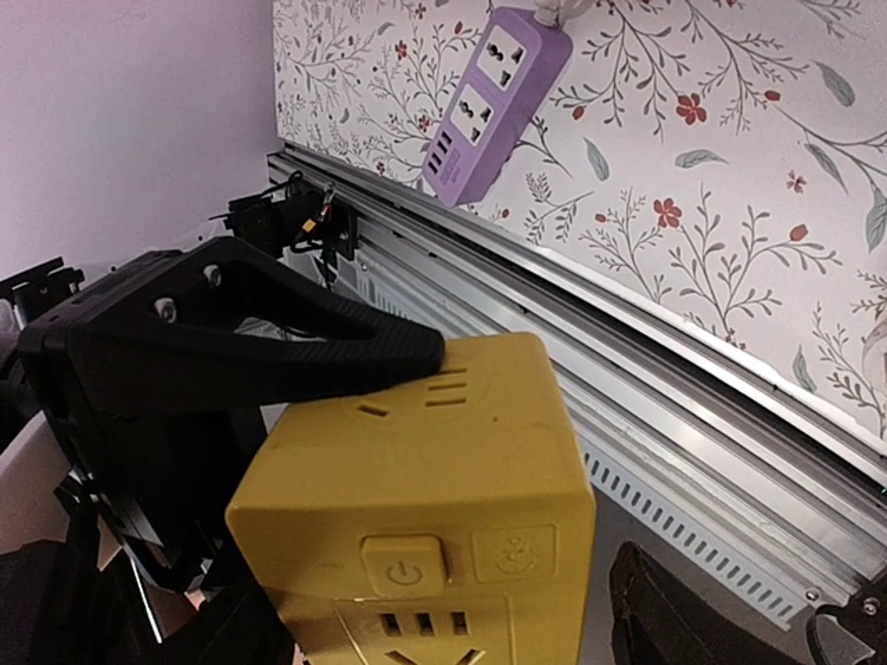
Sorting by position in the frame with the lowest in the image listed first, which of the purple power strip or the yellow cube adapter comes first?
the yellow cube adapter

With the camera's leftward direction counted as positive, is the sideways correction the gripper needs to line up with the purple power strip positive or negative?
negative

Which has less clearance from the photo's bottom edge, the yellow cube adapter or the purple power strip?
the yellow cube adapter

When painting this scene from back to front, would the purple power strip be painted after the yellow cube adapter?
no

